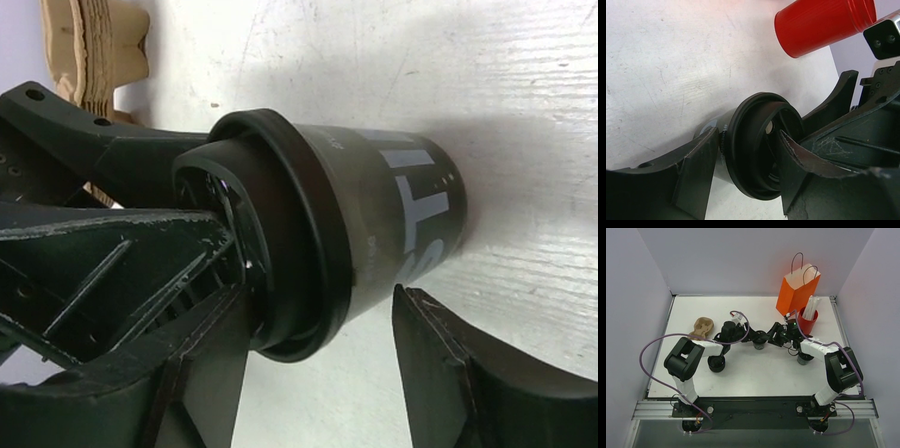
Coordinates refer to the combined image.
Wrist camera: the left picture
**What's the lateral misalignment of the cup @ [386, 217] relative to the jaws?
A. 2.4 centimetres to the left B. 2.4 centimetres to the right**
B. 2.4 centimetres to the right

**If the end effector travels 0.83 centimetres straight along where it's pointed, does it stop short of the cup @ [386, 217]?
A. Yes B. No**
A. Yes

